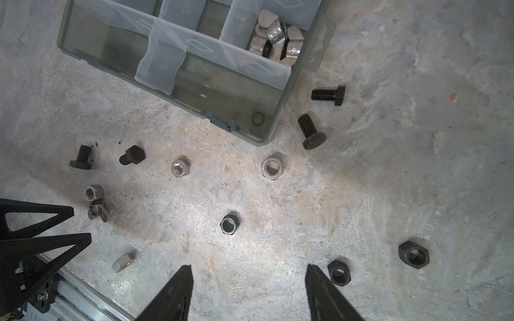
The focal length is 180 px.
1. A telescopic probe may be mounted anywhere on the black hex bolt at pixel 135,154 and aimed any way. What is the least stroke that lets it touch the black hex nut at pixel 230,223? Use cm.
14.0
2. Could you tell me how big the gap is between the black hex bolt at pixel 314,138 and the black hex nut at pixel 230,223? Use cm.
11.3
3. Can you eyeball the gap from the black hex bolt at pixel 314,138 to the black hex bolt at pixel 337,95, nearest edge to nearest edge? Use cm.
1.7
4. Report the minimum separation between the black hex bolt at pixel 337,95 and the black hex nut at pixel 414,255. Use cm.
14.7
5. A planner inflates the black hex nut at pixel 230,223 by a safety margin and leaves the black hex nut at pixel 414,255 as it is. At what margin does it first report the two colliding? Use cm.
17.3
